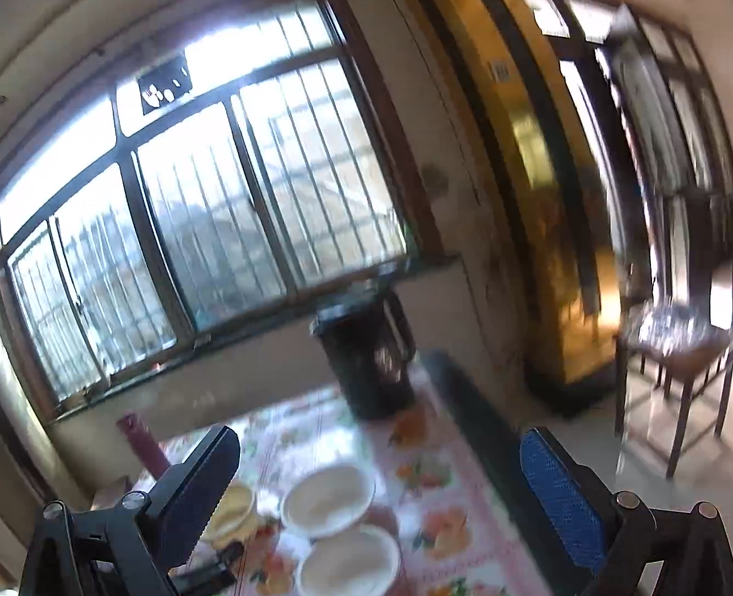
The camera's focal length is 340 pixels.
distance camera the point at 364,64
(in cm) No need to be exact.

approx. 132 cm

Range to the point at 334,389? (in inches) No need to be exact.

approx. 35 in

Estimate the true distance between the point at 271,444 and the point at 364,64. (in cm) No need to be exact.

approx. 157 cm

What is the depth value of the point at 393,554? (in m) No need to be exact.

approx. 0.30 m

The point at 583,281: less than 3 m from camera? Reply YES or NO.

YES

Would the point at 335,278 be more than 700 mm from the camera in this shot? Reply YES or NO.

YES

